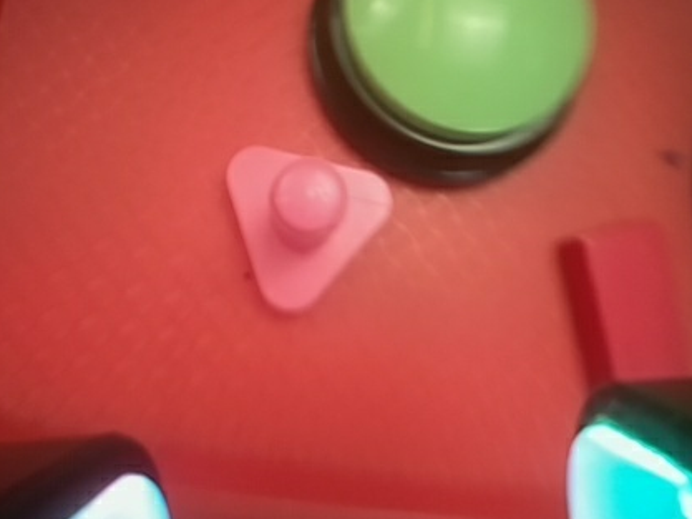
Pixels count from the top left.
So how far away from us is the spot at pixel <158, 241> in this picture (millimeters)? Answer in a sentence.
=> From the lens, the spot at pixel <158, 241> is about 173 mm away.
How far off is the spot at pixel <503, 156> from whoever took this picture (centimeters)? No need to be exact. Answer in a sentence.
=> Seen from the camera, the spot at pixel <503, 156> lies at a depth of 17 cm.
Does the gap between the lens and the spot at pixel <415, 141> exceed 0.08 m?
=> yes
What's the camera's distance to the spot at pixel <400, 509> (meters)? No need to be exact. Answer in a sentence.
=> Along the camera's viewing axis, the spot at pixel <400, 509> is 0.16 m out.
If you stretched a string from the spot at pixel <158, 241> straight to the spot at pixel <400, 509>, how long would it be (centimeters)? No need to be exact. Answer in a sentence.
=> The straight-line distance between the spot at pixel <158, 241> and the spot at pixel <400, 509> is 11 cm.
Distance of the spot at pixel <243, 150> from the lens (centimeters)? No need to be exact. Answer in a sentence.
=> The camera sees the spot at pixel <243, 150> at a depth of 17 cm.
